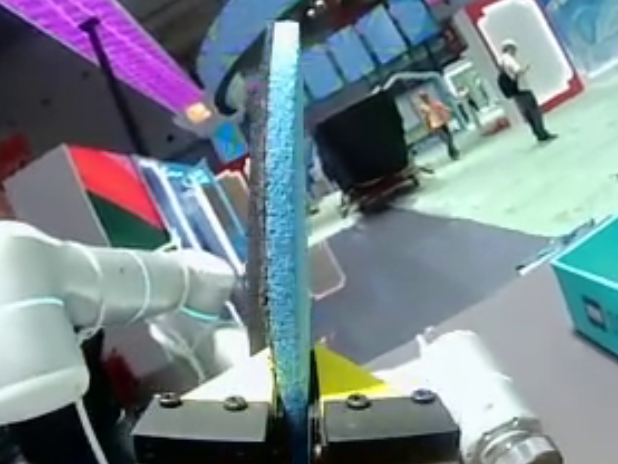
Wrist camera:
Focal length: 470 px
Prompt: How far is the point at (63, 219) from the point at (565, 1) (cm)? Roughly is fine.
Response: I'd say 801 cm.

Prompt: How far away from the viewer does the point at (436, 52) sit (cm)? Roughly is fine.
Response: Close to 765 cm.

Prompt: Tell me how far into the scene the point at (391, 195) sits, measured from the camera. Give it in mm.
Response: Depth: 7600 mm.

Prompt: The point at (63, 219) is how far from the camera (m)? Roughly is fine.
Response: Depth: 4.87 m.

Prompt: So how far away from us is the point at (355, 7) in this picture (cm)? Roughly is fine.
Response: 750 cm.

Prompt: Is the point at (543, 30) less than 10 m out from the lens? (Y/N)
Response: Y

